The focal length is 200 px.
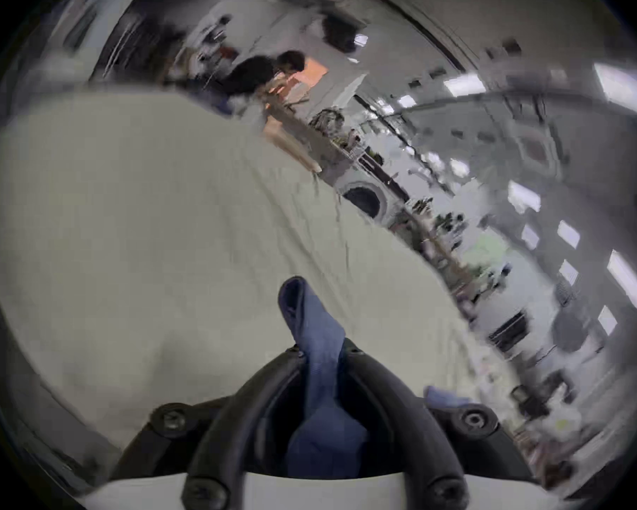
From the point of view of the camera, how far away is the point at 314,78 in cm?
454.4

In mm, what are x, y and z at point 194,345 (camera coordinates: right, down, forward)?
(-147, 108, 194)

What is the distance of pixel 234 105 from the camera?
1.244 metres

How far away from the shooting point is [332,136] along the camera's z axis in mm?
1542

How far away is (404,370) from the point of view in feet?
1.229

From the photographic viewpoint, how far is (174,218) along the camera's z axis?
0.271m

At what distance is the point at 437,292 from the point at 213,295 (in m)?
1.116

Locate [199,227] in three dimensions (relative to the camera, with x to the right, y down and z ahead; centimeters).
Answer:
(-20.0, -4.5, 30.0)

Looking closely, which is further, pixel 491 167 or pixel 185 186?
pixel 491 167

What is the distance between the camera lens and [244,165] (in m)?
0.538

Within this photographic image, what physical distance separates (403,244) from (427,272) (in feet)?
0.817

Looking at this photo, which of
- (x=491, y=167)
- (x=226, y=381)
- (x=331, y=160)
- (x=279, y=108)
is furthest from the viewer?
(x=491, y=167)

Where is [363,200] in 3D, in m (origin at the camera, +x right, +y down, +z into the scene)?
(0.387, -0.473, 1.671)

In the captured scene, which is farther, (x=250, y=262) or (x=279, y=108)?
(x=279, y=108)

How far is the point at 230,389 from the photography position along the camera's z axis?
0.611 ft

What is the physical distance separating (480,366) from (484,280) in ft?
13.153

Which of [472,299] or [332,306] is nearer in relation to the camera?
[332,306]

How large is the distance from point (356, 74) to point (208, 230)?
22.323 ft

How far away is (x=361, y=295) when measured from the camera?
484 millimetres

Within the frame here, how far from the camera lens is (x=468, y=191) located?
17.687 ft

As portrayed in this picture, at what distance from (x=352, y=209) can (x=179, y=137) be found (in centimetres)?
83.6

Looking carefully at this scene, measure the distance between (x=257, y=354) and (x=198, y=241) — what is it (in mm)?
194

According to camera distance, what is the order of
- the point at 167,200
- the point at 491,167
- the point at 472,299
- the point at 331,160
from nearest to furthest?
the point at 167,200 → the point at 331,160 → the point at 472,299 → the point at 491,167
